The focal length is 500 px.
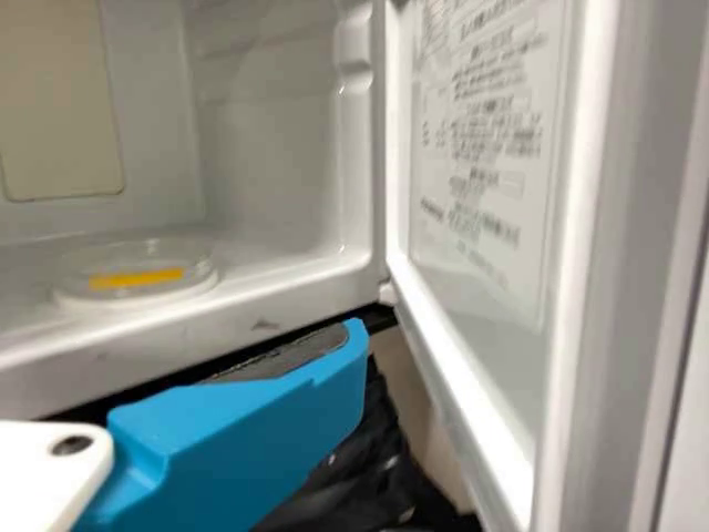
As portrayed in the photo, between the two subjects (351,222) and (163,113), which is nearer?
(351,222)

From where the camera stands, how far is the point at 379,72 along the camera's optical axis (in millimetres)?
338

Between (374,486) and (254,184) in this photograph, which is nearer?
(374,486)

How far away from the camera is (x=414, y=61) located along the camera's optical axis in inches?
10.91

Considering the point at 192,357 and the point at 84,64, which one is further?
the point at 84,64

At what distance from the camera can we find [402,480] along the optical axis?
0.260 m

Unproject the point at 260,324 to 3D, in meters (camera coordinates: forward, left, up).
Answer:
(0.314, 0.059, -0.037)

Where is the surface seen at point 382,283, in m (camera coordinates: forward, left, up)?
(0.391, -0.022, -0.014)

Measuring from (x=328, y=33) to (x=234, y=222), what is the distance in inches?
8.46

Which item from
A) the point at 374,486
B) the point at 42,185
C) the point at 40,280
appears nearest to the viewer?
the point at 374,486

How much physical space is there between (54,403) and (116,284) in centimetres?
6.8

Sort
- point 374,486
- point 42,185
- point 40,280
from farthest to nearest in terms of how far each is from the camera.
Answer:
point 42,185 → point 40,280 → point 374,486

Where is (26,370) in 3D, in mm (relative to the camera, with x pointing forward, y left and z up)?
(226, 148, -47)

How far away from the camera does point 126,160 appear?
488mm

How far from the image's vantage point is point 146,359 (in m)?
0.265

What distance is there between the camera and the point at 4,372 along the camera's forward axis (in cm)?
22.0

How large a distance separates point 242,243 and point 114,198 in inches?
5.64

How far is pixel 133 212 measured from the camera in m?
0.503

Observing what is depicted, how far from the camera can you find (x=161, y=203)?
0.518m

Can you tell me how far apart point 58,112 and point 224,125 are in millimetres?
142

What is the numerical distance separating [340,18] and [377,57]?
45 millimetres

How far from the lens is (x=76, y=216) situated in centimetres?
47.0

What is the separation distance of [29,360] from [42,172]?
0.283m
